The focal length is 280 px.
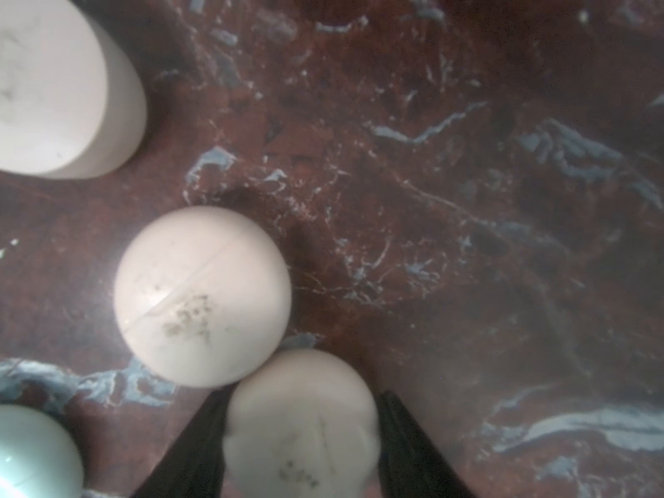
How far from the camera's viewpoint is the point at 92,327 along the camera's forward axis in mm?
87

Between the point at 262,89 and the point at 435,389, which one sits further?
the point at 435,389

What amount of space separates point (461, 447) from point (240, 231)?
4.38 inches

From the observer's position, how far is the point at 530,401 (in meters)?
0.114

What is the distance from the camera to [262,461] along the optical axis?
79mm

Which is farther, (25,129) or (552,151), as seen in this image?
(552,151)

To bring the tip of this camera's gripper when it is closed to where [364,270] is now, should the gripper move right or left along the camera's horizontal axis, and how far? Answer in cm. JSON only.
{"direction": "right", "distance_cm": 2.1}

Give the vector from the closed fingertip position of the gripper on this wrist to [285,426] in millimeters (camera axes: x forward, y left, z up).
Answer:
(-17, 3, 3)

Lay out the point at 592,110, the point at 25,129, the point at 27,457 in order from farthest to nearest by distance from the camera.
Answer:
the point at 592,110
the point at 27,457
the point at 25,129

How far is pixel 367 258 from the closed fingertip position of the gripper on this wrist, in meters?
0.051

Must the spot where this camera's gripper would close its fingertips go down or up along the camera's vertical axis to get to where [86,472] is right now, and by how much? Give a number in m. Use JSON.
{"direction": "down", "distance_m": 0.027}

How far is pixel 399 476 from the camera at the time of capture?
0.266 feet

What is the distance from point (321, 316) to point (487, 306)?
58 mm

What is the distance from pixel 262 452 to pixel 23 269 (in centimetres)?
9.4

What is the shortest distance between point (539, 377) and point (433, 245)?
0.205 ft

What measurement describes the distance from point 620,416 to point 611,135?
96 mm

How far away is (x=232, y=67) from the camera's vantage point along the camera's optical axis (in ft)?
0.268

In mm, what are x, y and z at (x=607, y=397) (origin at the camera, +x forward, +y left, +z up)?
(118, -101, -52)

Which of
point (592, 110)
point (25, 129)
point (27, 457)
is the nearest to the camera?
point (25, 129)

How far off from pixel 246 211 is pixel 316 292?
0.034 metres

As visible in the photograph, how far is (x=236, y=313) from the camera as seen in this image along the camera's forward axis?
0.072m

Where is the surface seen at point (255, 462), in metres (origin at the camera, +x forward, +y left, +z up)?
(0.079, 0.023, -0.057)

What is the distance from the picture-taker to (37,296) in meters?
0.083

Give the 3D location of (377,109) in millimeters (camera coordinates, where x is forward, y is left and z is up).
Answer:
(90, -14, 41)

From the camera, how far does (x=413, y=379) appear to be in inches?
4.16

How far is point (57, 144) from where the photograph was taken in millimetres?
56
